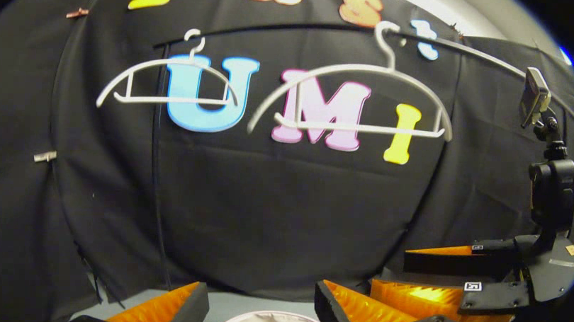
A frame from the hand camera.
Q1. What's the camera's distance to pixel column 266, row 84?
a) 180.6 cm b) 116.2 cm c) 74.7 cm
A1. c)

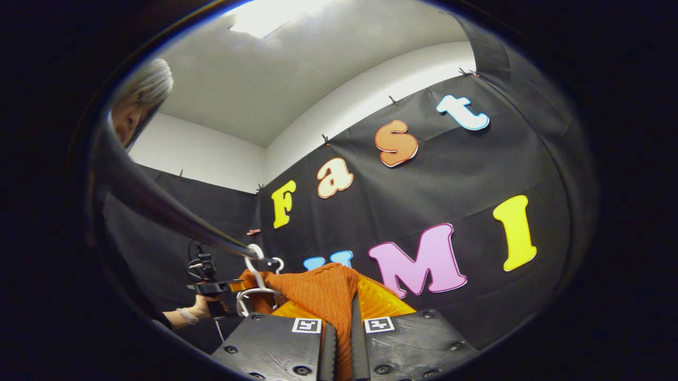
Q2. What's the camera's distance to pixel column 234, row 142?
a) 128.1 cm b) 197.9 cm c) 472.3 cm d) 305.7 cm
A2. b)

